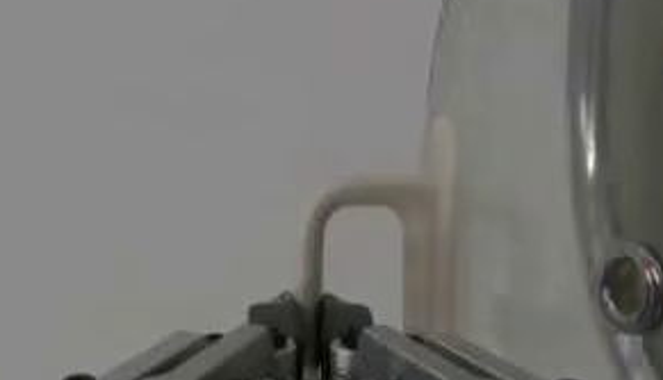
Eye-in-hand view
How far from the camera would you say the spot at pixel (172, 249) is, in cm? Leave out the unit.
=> 54.1
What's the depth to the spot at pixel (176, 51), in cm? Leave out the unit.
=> 54.6
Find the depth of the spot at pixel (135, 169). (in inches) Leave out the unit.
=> 21.3
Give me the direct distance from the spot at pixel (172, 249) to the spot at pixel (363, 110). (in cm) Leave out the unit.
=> 17.3
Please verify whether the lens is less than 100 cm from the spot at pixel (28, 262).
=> Yep
